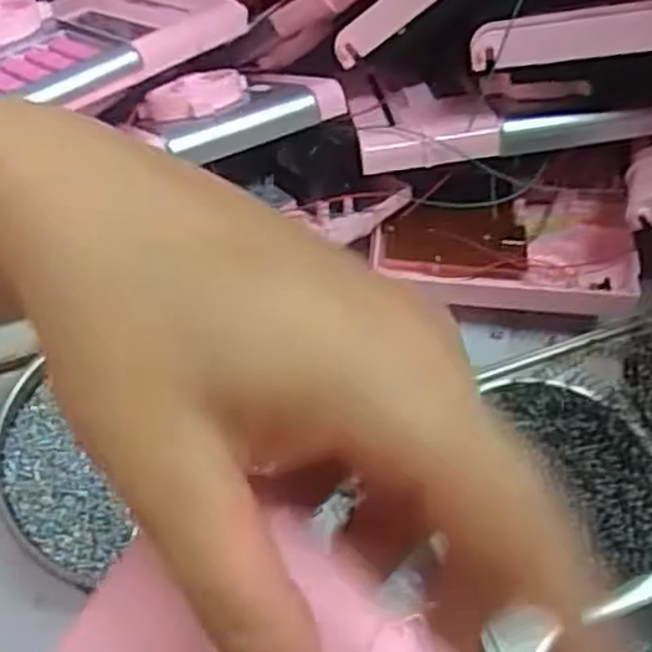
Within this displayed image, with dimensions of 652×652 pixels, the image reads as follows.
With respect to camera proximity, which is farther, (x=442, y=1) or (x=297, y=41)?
(x=297, y=41)

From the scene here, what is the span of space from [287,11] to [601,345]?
0.232m

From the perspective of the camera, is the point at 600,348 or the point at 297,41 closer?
the point at 600,348

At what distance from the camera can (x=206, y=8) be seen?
1.429 ft

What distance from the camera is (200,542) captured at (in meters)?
0.153

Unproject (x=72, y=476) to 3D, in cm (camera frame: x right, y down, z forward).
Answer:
(-11.5, 6.8, 36.6)

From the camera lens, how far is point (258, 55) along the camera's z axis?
47.6cm

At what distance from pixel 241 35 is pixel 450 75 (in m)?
0.115

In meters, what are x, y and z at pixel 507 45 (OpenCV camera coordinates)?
(0.079, -0.123, 0.376)

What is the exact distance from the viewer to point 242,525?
15.4cm

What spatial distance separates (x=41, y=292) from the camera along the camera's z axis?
164mm

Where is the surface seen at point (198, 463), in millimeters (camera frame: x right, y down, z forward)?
(-24, 25, 150)

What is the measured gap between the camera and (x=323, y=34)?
0.462m

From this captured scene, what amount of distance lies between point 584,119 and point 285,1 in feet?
0.534

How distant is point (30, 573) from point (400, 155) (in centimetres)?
26.1

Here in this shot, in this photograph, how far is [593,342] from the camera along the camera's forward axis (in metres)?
0.397

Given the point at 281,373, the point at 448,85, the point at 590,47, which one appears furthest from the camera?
the point at 448,85

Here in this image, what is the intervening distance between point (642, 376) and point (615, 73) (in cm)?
13.5

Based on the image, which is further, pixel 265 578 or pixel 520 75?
pixel 520 75

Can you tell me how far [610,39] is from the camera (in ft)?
1.225

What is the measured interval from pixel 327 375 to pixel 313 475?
65 millimetres

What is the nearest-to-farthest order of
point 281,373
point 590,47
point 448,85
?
point 281,373
point 590,47
point 448,85

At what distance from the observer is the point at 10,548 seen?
1.175 feet
